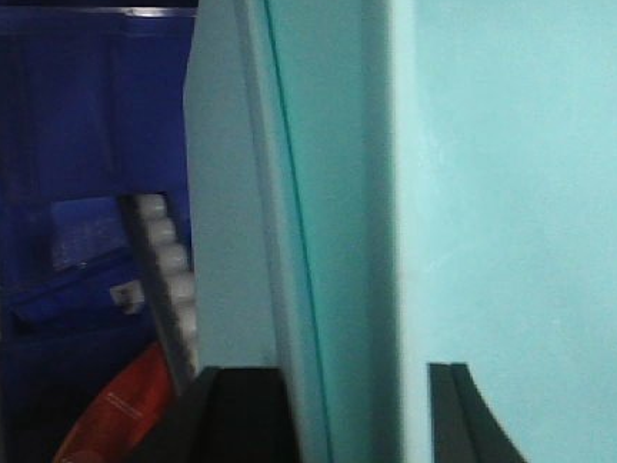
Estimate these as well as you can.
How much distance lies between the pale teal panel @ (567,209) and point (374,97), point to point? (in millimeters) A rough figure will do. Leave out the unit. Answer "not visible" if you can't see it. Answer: 149
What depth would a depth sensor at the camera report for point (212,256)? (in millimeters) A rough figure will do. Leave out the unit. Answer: 223
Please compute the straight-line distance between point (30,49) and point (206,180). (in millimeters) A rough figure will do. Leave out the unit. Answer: 313
